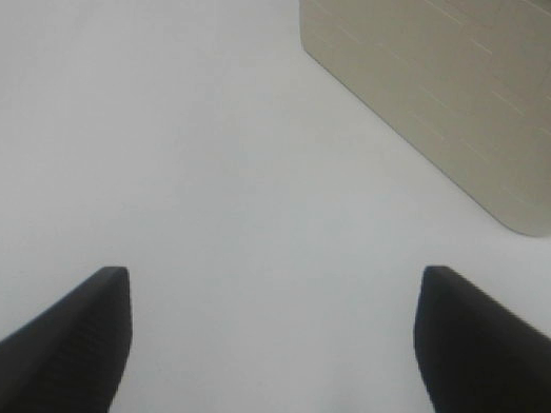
Question: Which way, and how far, should the hand shift sideways to be centered on the beige basket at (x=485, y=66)?
Answer: My estimate is 143 millimetres right.

Question: How far ahead along the tool axis is the beige basket from the TCP?
Answer: About 241 millimetres along the axis.

Question: I'd like to know the vertical offset, gripper frame, from my fingers' line to the beige basket.
Answer: That's 10 millimetres up, gripper frame.

